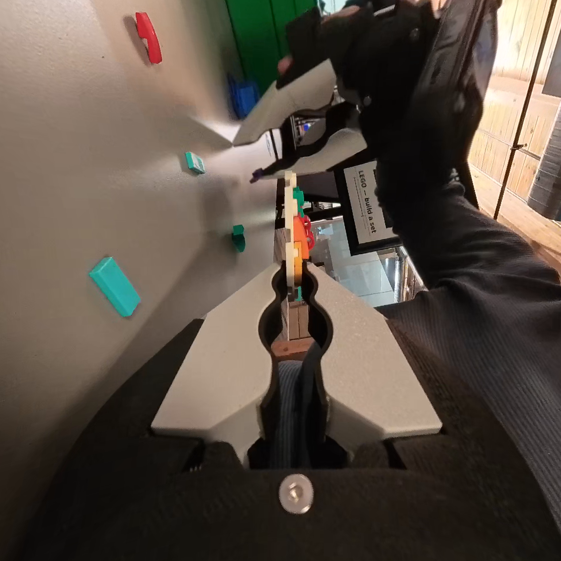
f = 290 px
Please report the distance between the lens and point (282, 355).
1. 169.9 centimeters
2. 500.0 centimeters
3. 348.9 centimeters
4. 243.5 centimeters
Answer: 4
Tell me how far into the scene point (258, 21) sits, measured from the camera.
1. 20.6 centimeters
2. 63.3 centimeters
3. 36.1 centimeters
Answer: 3
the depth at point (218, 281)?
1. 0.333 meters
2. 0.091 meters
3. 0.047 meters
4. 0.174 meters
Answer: 4
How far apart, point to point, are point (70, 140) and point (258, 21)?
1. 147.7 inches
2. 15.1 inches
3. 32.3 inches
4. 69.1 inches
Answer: 2
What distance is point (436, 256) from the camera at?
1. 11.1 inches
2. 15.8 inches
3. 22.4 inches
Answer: 2
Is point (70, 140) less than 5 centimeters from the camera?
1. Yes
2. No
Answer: 2
